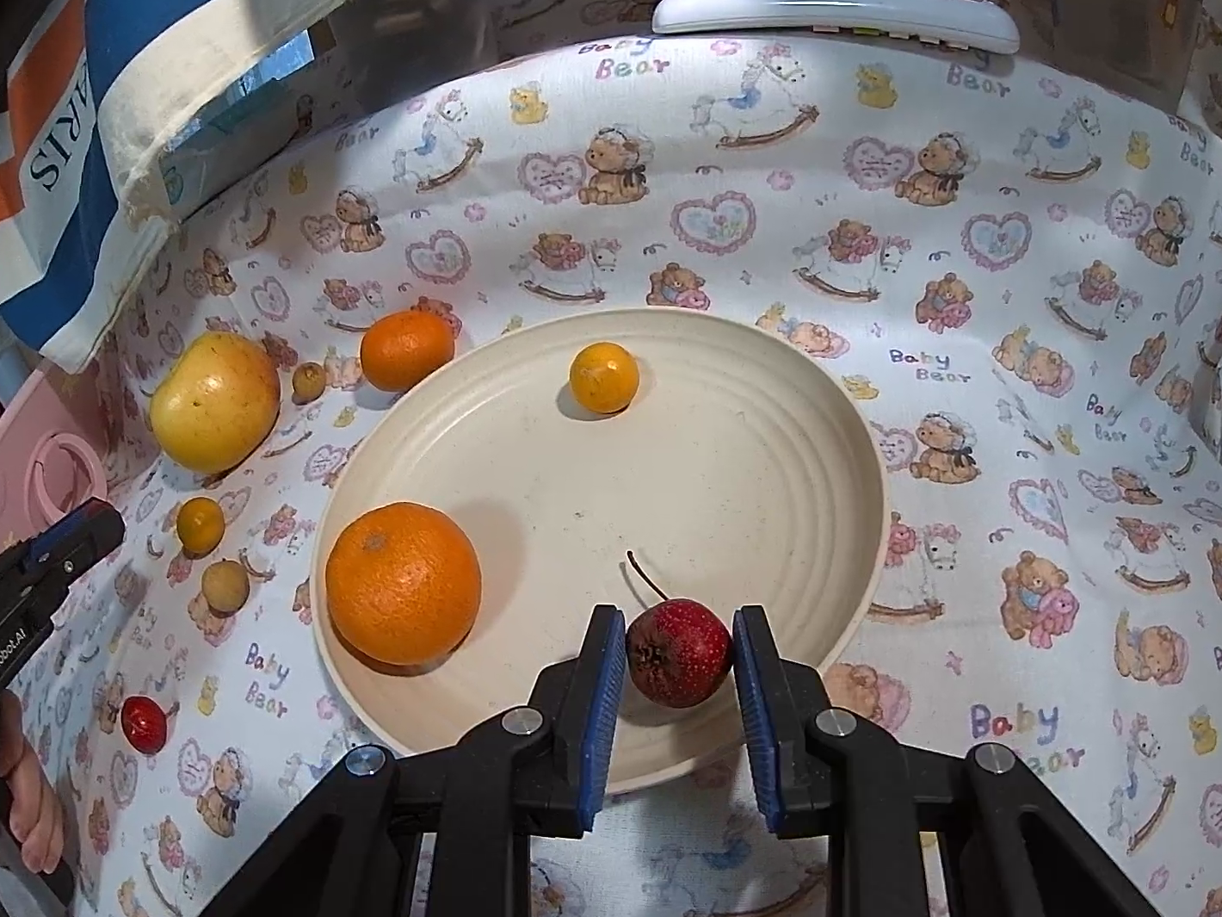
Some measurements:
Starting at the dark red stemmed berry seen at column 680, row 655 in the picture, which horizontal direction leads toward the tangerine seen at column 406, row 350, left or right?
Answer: left
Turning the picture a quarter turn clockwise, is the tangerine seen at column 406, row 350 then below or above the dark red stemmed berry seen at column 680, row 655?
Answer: above
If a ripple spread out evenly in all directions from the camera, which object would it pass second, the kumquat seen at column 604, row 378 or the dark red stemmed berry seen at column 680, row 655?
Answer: the kumquat
